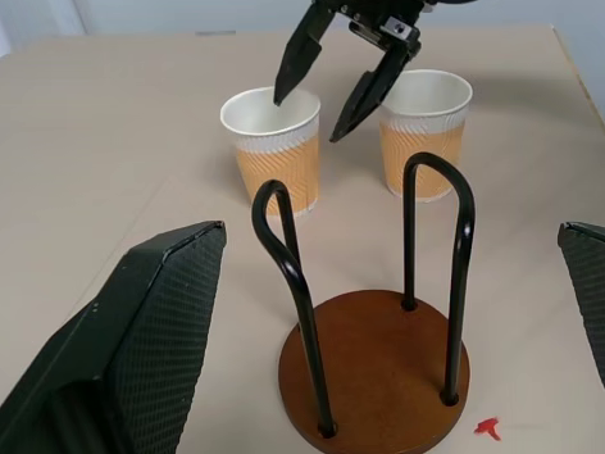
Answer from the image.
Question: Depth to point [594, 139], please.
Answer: 42.0 centimeters

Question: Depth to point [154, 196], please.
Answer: 43.5 centimeters

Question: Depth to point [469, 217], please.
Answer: 19.0 centimeters

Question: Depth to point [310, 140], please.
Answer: 35.9 centimeters

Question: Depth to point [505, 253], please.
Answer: 33.7 centimeters

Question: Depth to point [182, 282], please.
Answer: 8.3 centimeters

